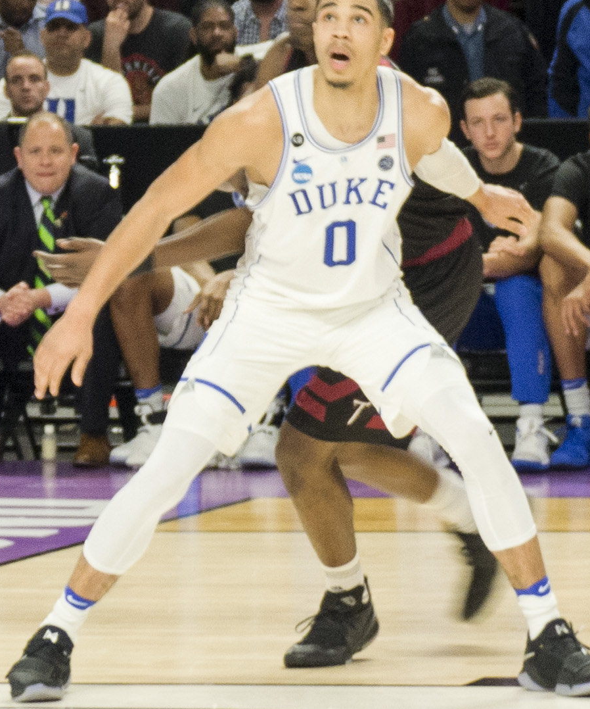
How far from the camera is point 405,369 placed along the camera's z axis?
713cm

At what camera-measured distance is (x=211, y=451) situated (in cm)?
712

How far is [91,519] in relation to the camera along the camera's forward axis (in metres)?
12.0

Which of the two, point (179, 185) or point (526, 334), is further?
point (526, 334)

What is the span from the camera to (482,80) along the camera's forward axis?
48.8ft

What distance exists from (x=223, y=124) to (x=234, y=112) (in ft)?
0.18

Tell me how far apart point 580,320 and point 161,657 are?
6.69 metres

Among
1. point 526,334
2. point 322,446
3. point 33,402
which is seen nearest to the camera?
point 322,446

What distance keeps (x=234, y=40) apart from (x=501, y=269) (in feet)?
11.7

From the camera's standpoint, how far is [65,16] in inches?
706

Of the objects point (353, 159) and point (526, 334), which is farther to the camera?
point (526, 334)

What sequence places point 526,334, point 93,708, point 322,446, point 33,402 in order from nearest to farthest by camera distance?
point 93,708 < point 322,446 < point 526,334 < point 33,402

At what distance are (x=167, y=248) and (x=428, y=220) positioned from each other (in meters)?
1.35

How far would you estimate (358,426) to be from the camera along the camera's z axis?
26.3ft

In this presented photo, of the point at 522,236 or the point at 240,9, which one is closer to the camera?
the point at 522,236

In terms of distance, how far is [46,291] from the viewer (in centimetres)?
1488

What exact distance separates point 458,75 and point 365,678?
1070 centimetres

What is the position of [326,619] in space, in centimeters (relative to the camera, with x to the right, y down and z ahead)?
(7, 64, 795)

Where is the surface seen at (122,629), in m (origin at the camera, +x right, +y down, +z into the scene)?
(-0.44, 0.70, 8.49)

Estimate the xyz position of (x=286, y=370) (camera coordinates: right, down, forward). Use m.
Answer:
(-0.02, 0.04, 7.29)

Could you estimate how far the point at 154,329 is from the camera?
48.8 ft

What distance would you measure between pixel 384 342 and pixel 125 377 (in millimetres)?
8827

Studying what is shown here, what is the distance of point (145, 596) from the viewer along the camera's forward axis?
942 cm
